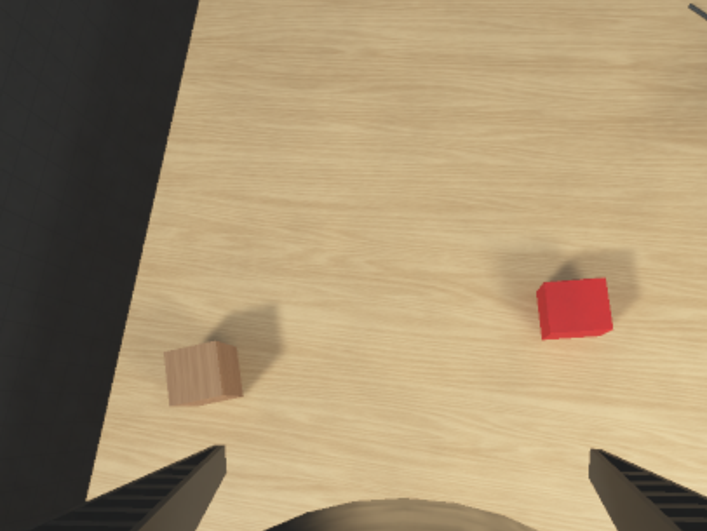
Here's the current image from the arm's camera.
- Is it the case that the cube located at column 202, row 375 is closer to the camera than point column 551, row 75?
- yes
- Work out how far the block located at column 573, row 309 is from the camera's viewpoint. No need to be exact.
- 345 mm
- Depth estimate for point column 399, row 396, please. No need to be exact.
- 380 mm
- How much distance separates the camera from point column 413, row 436? No need to be exact.
- 370 mm
- Is point column 690, row 6 more distant from the camera than 200 mm?
- yes
